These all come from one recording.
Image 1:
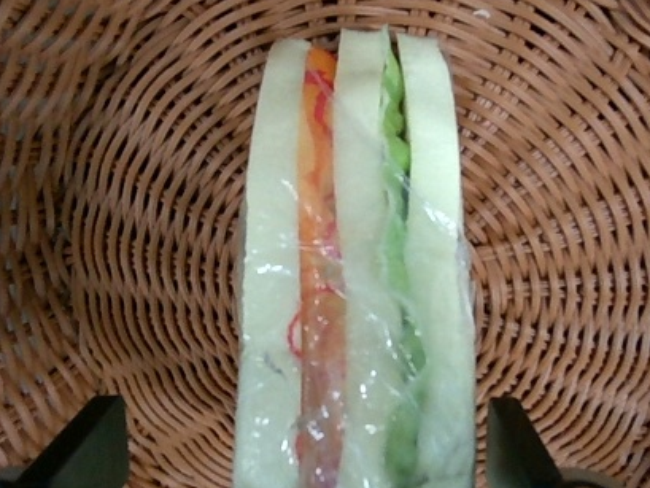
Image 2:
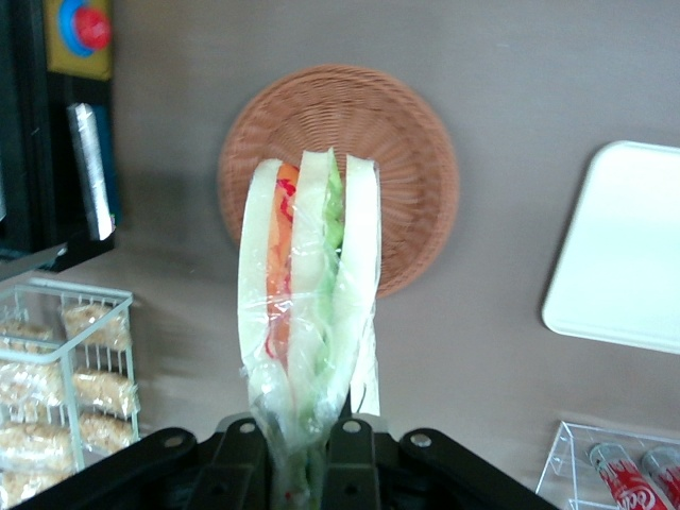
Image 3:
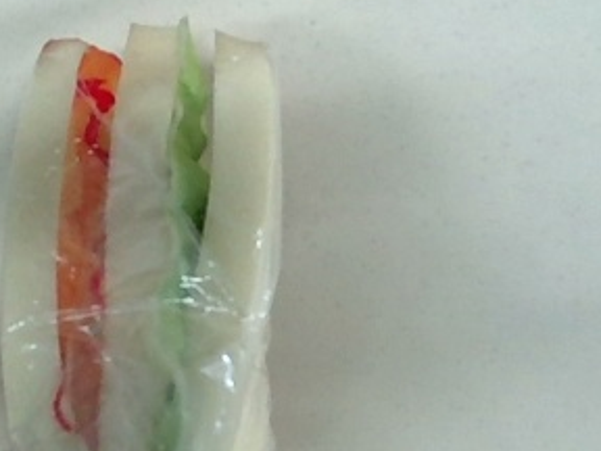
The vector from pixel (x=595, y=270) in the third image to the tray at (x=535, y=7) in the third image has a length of 0.07 metres.
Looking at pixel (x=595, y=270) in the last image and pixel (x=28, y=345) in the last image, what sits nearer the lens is pixel (x=28, y=345) in the last image.
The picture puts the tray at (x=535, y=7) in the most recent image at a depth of 0.19 metres.
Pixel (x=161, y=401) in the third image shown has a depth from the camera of 0.12 metres.
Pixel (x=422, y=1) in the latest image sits 0.19 metres from the camera.
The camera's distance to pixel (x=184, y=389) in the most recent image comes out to 0.12 metres.
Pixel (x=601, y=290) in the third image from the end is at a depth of 0.19 metres.
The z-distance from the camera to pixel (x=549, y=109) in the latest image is 0.20 metres.
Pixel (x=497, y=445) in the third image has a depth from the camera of 0.23 metres.
